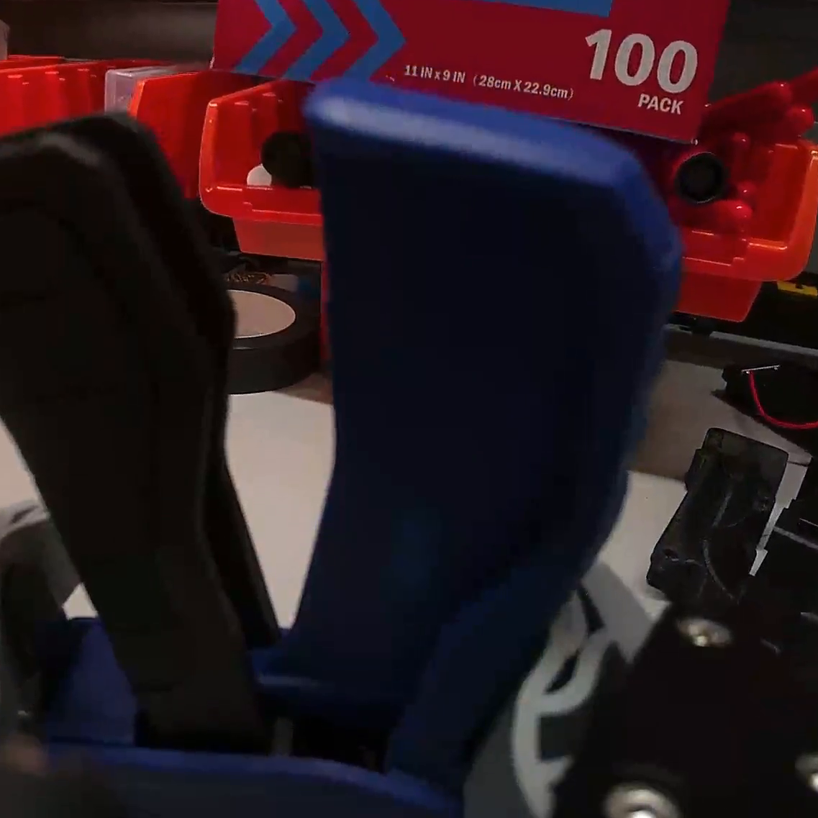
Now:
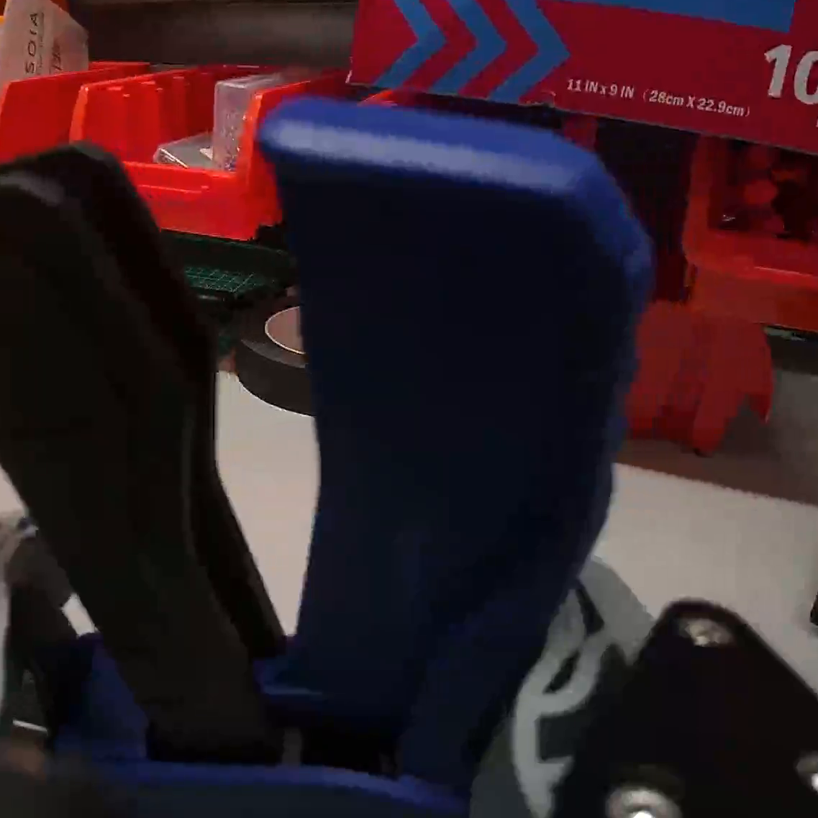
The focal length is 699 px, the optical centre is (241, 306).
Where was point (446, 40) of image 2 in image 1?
[295, 29]
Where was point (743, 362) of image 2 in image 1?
hidden
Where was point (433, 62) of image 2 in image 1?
[285, 50]
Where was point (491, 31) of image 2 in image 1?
[336, 20]
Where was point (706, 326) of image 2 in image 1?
hidden
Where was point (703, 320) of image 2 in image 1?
hidden
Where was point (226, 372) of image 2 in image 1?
hidden
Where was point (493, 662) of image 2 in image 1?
on the gripper
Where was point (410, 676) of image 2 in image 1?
on the gripper
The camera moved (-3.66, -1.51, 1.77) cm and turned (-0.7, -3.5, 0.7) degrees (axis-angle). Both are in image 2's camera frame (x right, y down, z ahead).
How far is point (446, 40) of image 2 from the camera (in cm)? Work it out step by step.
Match in image 1: (295, 29)
Lens distortion: small
Without the rotation = (295, 29) rotated by (0.7, 3.5, -0.7) degrees = (335, 16)
Disparity in x = 335 - 446 = -111 px
Pixels from centre = 335 - 241 = 94 px
Depth = (focal length * move right - pixels from centre * move ahead) / disparity = (699 * (-3.66) - 94 * 1.77) / (-111) = (-2558.34 - 166.38) / (-111) = -2724.72 / (-111) = 24.5 cm
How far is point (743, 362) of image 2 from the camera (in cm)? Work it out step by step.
Match in image 1: hidden, so can't triangulate
Depth by eye ~ 27.9 cm
